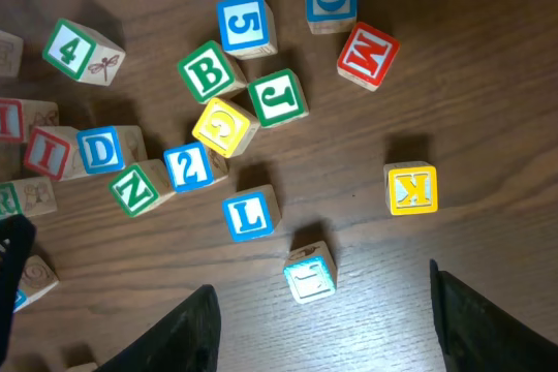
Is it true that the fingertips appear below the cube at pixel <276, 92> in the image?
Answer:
Yes.
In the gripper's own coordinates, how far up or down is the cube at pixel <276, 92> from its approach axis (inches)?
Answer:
1.4 in up.
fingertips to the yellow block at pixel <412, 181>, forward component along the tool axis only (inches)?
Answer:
4.9 in.
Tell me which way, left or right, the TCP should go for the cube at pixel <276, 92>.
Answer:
Left.
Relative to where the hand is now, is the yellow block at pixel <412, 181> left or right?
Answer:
Right.
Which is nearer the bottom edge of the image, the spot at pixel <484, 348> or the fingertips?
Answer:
The spot at pixel <484, 348>.
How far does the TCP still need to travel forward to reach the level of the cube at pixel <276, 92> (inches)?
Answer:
5.7 in.
